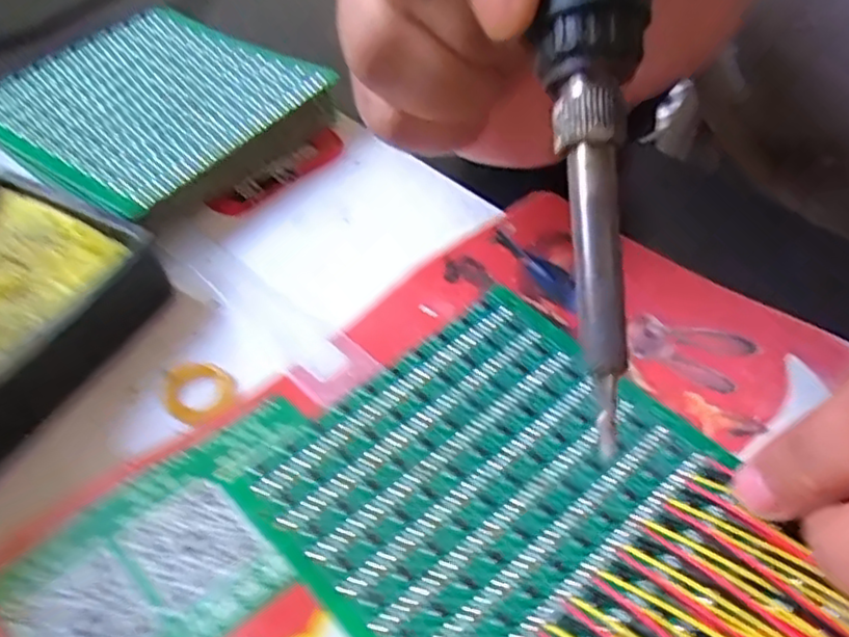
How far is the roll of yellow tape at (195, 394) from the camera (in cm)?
19.0
